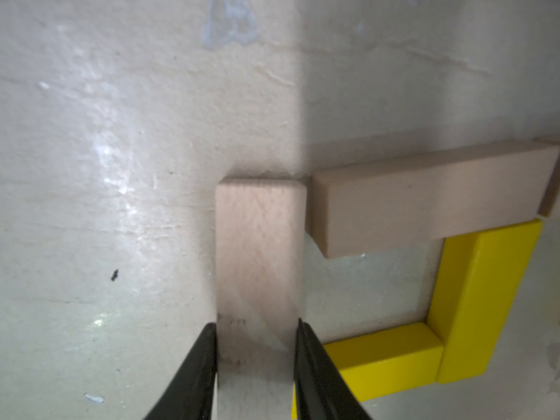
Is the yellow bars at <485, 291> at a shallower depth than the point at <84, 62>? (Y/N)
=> N
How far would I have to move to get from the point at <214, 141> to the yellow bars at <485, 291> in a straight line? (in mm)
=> 134
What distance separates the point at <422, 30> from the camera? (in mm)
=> 84
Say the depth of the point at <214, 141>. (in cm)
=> 8.0
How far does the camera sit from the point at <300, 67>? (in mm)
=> 79
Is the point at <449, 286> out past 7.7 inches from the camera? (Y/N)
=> N
